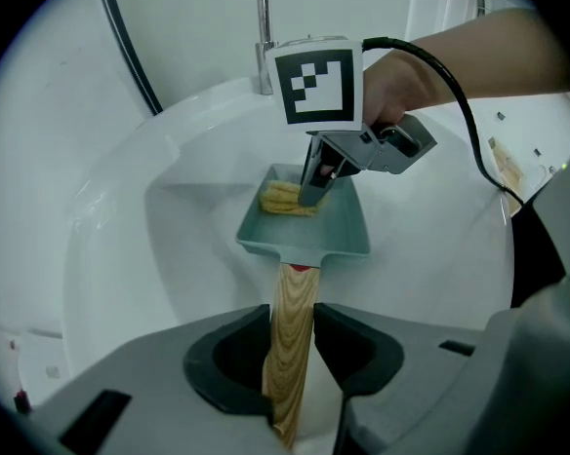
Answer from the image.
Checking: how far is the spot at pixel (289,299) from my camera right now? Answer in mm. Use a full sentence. The camera is separated from the spot at pixel (289,299) by 116 mm.
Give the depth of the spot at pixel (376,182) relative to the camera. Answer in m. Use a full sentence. The spot at pixel (376,182) lies at roughly 0.294 m from the camera.
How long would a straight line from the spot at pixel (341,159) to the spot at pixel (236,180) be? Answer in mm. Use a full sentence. The 3D distance between the spot at pixel (341,159) and the spot at pixel (236,180) comes to 202 mm.
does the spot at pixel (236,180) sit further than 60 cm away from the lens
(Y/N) N.
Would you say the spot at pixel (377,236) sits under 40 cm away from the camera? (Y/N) Y.
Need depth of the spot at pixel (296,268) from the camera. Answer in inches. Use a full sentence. Looking through the camera, the spot at pixel (296,268) is about 5.2 in away.
